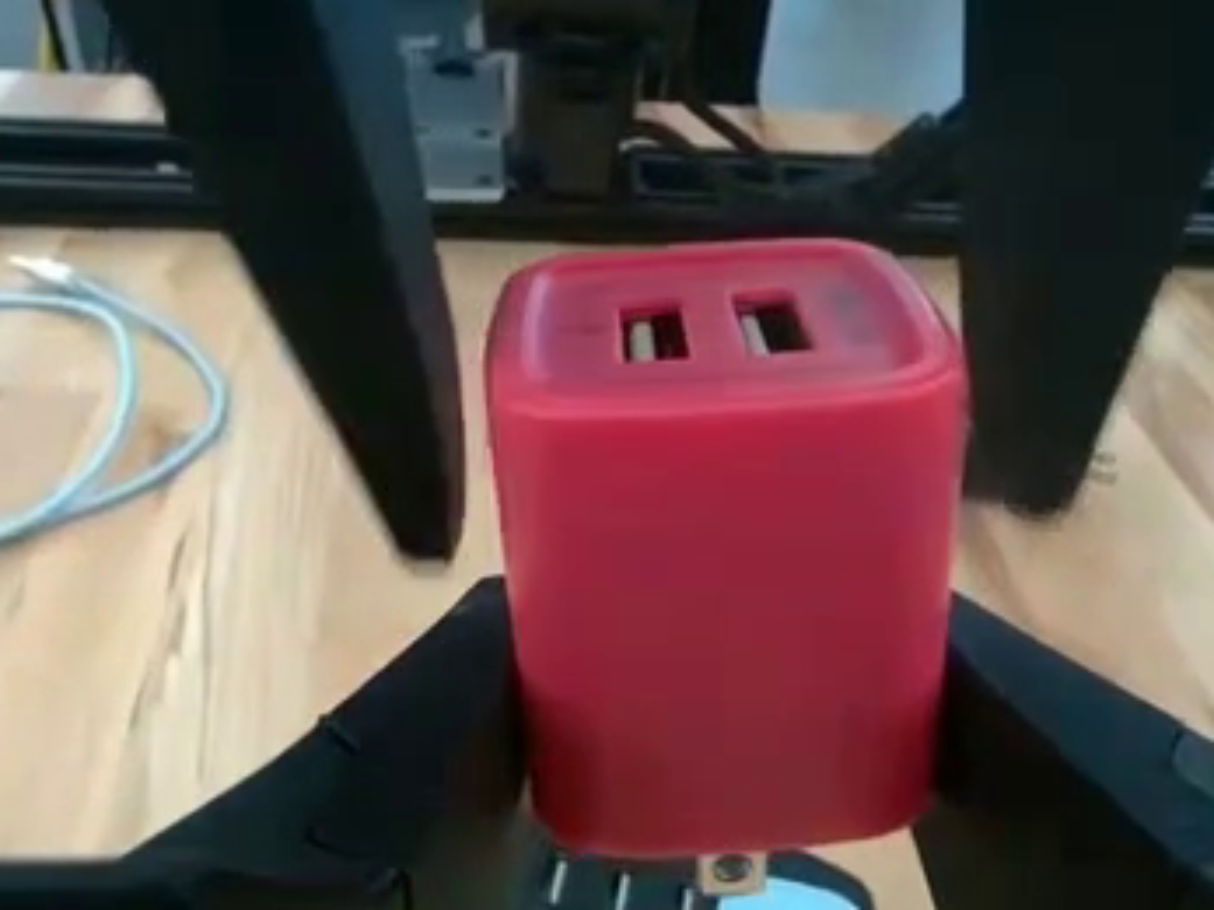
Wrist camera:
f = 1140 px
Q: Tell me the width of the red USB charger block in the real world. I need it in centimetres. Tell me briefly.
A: The span of the red USB charger block from edge to edge is 3.4 cm.
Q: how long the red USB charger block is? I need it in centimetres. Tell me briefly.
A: The estimate for the length of the red USB charger block is 5.2 cm.
